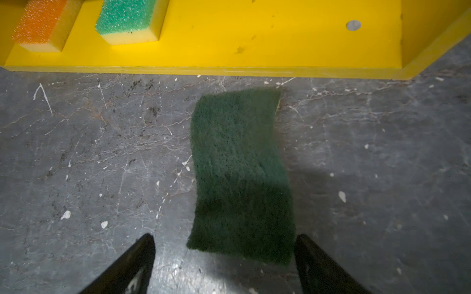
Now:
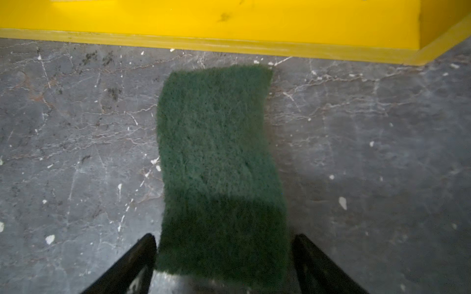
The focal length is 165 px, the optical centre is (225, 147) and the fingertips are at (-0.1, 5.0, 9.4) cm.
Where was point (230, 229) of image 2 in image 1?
[248, 216]
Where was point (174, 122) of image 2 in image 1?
[204, 134]
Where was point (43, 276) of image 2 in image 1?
[98, 254]
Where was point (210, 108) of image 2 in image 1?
[231, 122]
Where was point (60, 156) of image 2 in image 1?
[113, 160]
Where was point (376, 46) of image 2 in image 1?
[363, 66]
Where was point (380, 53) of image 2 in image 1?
[369, 71]
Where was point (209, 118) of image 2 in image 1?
[231, 130]
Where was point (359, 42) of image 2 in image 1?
[350, 64]
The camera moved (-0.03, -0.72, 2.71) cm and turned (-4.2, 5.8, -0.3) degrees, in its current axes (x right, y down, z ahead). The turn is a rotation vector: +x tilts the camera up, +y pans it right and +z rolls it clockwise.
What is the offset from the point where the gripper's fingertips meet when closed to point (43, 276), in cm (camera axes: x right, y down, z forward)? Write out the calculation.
Match in image 1: (98, 254)
Lens distortion: small
Corrected for the turn = (98, 254) rotated by (4.2, -5.8, 0.3) degrees = (75, 245)
Shift in x = 75 - 43 = 32 px
Pixels from centre = 75 - 225 = -150 px
Depth = (focal length * move right - pixels from centre * move ahead) / shift = (165 * (-0.03) - (-150) * 2.71) / 32 = (-4.95 - (-406.5)) / 32 = 401.55 / 32 = 12.5 cm
Right of the camera ≈ -13.8 cm
Down from the camera ≈ 9.3 cm
From the fingertips = (right, down, depth) - fingertips = (-13.8, 9.3, 12.5) - (-0.1, 5.0, 9.4) = (-13.7, 4.3, 3.1) cm
Between the fingers? no
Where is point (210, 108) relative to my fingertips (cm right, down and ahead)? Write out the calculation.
Match in image 1: (231, 122)
Lens distortion: small
Corrected for the turn = (231, 122) rotated by (4.2, -5.8, 0.3) degrees = (214, 109)
Shift in x = 214 - 210 = 4 px, too small to triangulate
Estimated depth ≈ 9.7 cm
Right of the camera ≈ -0.9 cm
Down from the camera ≈ -2.1 cm
From the fingertips = (right, down, depth) - fingertips = (-0.9, -2.1, 9.7) - (-0.1, 5.0, 9.4) = (-0.8, -7.1, 0.3) cm
Between the fingers? no
